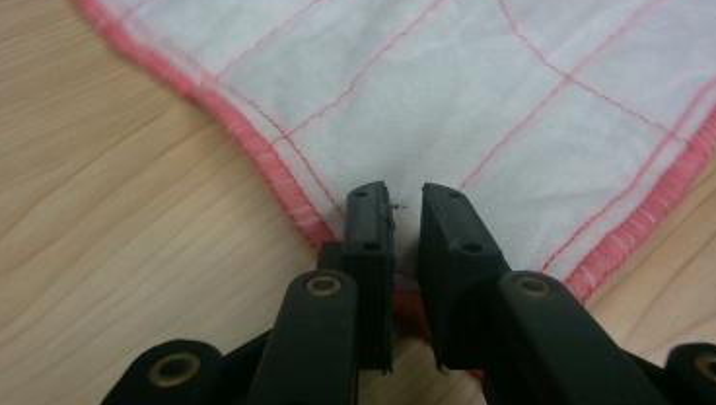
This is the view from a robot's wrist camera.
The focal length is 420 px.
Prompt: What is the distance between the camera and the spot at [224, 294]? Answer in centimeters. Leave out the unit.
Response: 11.0

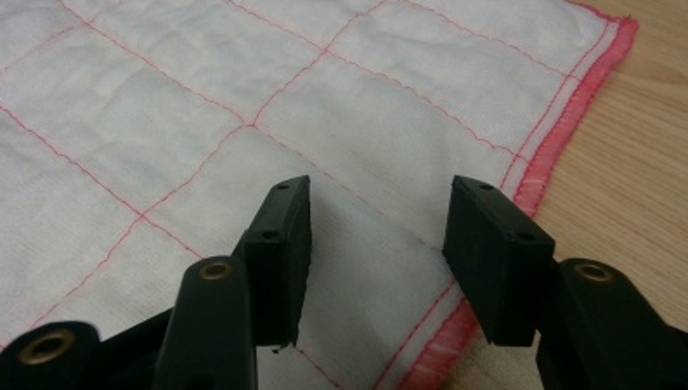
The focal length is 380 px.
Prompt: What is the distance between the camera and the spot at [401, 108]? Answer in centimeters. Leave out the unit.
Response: 13.7

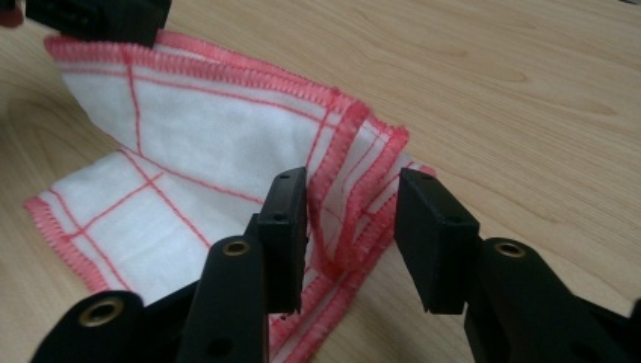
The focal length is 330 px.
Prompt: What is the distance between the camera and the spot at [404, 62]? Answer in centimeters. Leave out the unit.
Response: 22.4

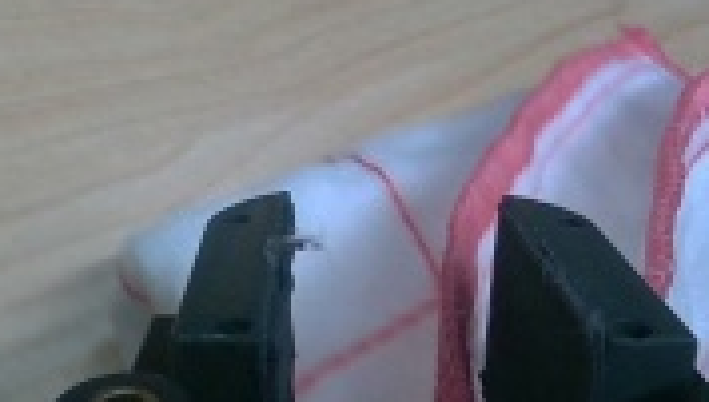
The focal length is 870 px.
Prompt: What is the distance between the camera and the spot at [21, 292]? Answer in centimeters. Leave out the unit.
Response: 15.3

